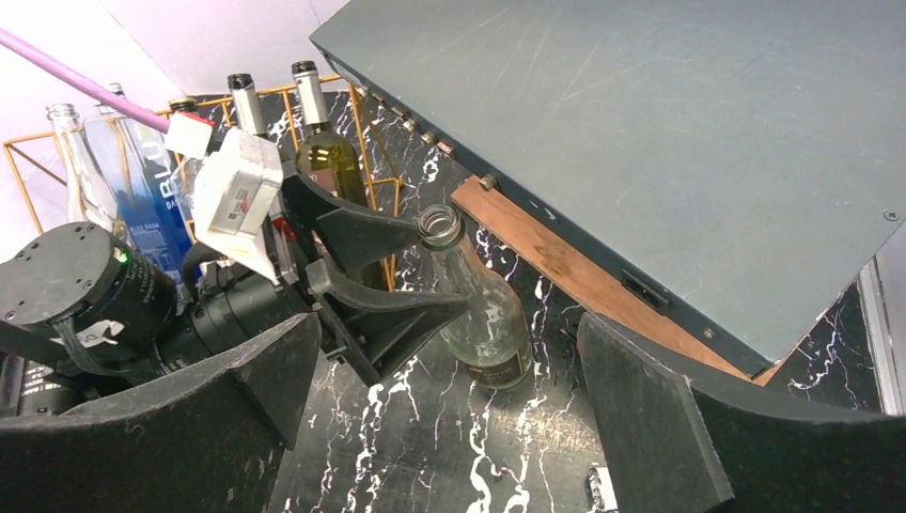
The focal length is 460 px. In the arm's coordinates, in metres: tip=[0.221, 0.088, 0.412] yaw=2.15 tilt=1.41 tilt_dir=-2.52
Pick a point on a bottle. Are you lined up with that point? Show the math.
Bottle: pixel (485, 337)
Spot straight below the gripper: (536, 465)
Offset right in the picture: about -0.025 m
Offset up in the picture: about 0.088 m
Picture right, in the arm's axes = (cos(yaw), sin(yaw)) = (cos(2.15), sin(2.15)) = (-0.547, 0.837)
Picture up, in the arm's axes = (-sin(yaw), cos(yaw)) = (-0.837, -0.547)
Move = offset right * picture right + offset up * picture up = -0.025 * (-0.547, 0.837) + 0.088 * (-0.837, -0.547) = (-0.060, -0.069) m
Target = tip + move = (0.221, 0.088) + (-0.060, -0.069) = (0.161, 0.019) m
Distance to move = sqrt((-0.060)^2 + (-0.069)^2) = 0.091 m
Lined up (within 0.02 m)? 0.091 >= 0.02, so no
